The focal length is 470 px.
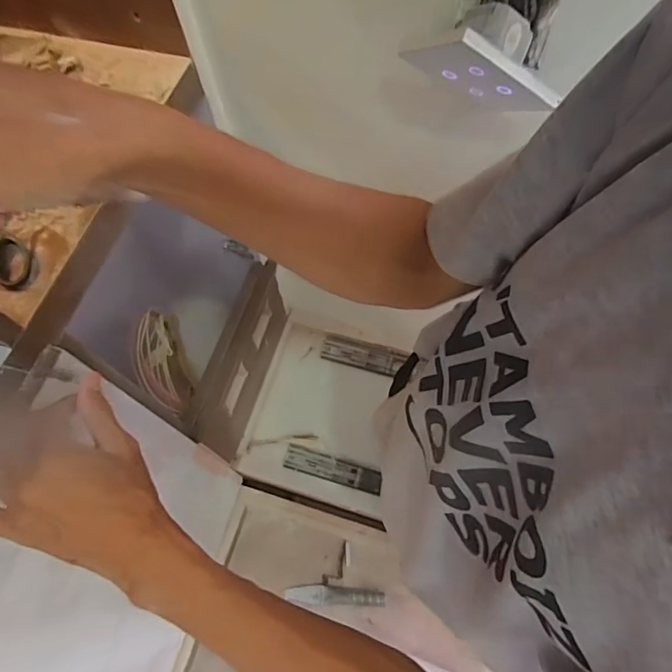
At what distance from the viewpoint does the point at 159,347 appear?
0.774 m

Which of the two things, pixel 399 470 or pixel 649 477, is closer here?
pixel 649 477

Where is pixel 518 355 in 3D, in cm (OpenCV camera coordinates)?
(10.3, 1.1, 26.8)

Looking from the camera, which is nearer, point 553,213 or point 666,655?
point 666,655

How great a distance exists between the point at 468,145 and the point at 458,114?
0.042 metres

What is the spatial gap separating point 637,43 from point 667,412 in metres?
0.153

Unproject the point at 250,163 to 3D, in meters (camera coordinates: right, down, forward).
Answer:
(-0.044, -0.088, 0.240)

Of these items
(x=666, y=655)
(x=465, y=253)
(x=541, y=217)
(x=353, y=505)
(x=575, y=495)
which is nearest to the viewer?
(x=666, y=655)

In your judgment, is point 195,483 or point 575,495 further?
point 195,483

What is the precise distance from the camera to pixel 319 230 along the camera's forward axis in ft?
0.922

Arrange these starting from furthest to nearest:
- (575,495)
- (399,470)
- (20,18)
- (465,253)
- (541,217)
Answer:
(20,18) > (399,470) > (465,253) > (541,217) > (575,495)

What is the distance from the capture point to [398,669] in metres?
0.327

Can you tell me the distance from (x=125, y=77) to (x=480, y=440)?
1.600 feet

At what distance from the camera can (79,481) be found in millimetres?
306

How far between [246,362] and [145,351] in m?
0.169

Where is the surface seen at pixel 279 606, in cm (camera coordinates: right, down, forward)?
(-3.9, 19.0, 33.2)

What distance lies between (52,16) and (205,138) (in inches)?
17.20

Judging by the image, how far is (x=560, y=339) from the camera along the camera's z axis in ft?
0.756

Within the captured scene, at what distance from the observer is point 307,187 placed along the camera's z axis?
0.902 feet

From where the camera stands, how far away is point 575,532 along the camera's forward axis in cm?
22.0

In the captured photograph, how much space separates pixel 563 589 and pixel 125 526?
261mm

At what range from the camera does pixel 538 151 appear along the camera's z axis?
238 mm

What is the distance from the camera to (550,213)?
9.55 inches
